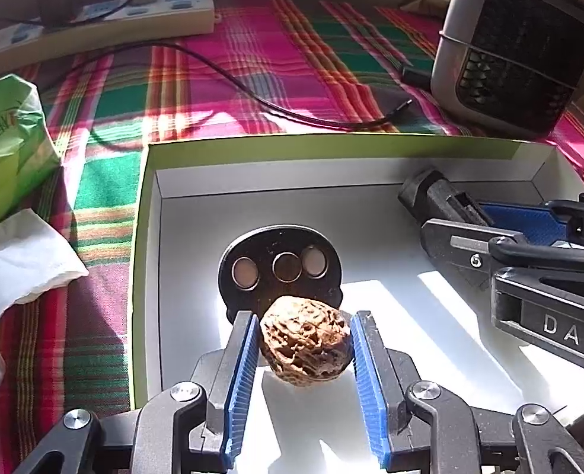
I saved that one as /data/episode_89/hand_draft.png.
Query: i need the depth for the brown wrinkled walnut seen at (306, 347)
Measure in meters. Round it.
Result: The brown wrinkled walnut seen at (306, 347) sits 0.11 meters from the camera.
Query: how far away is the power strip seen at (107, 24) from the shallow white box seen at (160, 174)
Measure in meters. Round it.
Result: The distance of the shallow white box seen at (160, 174) from the power strip seen at (107, 24) is about 0.21 meters.
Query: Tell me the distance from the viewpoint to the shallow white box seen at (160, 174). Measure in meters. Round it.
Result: From the lens, the shallow white box seen at (160, 174) is about 0.15 meters away.
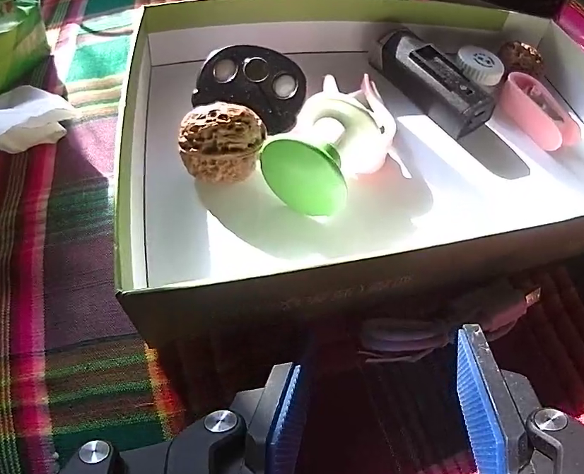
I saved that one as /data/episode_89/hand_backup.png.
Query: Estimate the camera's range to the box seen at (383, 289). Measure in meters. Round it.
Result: From where the picture was taken, the box seen at (383, 289) is about 0.12 meters away.
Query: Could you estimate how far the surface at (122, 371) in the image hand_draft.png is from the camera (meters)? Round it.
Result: Seen from the camera, the surface at (122, 371) in the image hand_draft.png lies at a depth of 0.12 meters.
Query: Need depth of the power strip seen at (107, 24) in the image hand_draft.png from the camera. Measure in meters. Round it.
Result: By my estimate, the power strip seen at (107, 24) in the image hand_draft.png is 0.25 meters from the camera.
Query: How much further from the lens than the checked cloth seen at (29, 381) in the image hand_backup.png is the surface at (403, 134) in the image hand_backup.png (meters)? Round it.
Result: Along the viewing axis, the surface at (403, 134) in the image hand_backup.png lies beyond the checked cloth seen at (29, 381) in the image hand_backup.png by 0.07 meters.
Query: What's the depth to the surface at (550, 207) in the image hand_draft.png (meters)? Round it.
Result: Seen from the camera, the surface at (550, 207) in the image hand_draft.png lies at a depth of 0.14 meters.
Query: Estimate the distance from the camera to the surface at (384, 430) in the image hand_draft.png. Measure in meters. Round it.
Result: The surface at (384, 430) in the image hand_draft.png lies at roughly 0.07 meters from the camera.
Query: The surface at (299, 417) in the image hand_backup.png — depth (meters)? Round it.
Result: The depth at the surface at (299, 417) in the image hand_backup.png is 0.10 meters.
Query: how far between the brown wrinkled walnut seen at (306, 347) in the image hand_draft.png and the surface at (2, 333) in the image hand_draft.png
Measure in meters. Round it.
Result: The surface at (2, 333) in the image hand_draft.png lies at a distance from the brown wrinkled walnut seen at (306, 347) in the image hand_draft.png of about 0.13 meters.
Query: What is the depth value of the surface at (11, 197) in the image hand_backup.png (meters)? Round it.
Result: By my estimate, the surface at (11, 197) in the image hand_backup.png is 0.16 meters from the camera.
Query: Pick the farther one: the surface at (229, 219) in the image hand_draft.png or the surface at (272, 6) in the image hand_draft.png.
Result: Comparing how far the surface at (229, 219) in the image hand_draft.png and the surface at (272, 6) in the image hand_draft.png are from the camera, the farther is the surface at (272, 6) in the image hand_draft.png.
